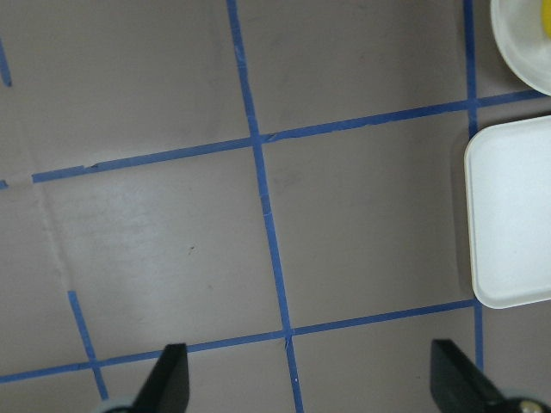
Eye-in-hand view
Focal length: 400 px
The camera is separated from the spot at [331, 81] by 42 centimeters.
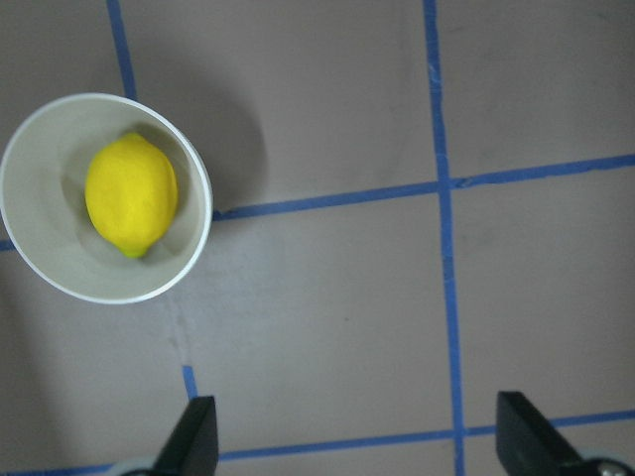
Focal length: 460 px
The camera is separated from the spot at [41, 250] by 34 centimeters.
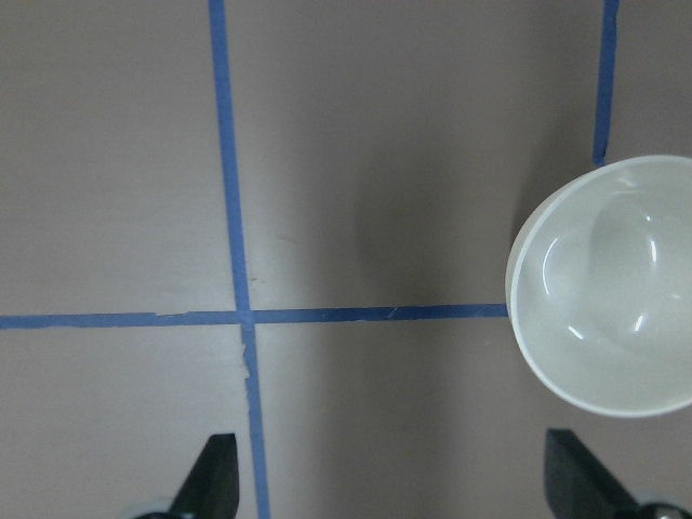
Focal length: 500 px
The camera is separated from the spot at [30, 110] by 32 centimeters.
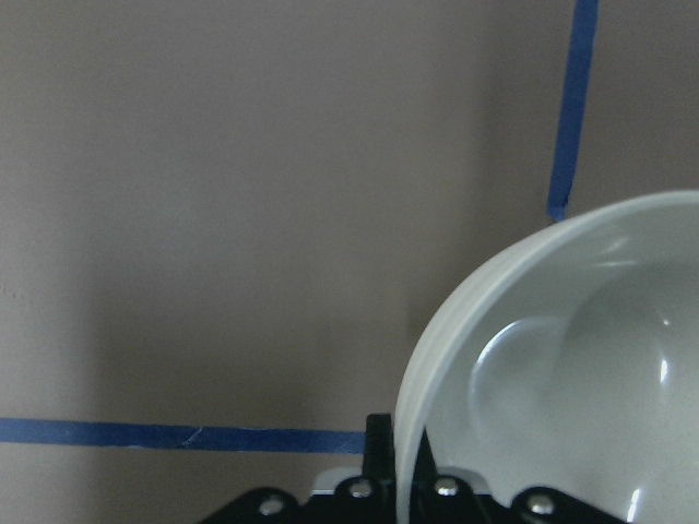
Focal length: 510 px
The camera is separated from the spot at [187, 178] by 19 centimeters.
